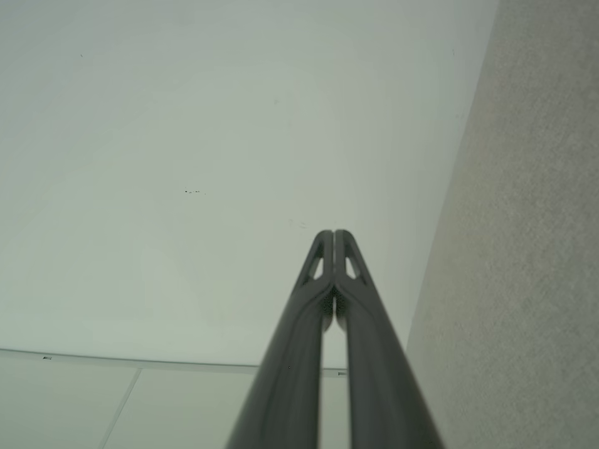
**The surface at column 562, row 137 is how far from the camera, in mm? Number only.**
160

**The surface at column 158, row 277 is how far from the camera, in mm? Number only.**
839

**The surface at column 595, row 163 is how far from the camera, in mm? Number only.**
136

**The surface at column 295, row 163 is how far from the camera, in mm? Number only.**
647

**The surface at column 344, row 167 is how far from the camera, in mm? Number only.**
638

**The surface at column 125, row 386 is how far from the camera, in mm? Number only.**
887

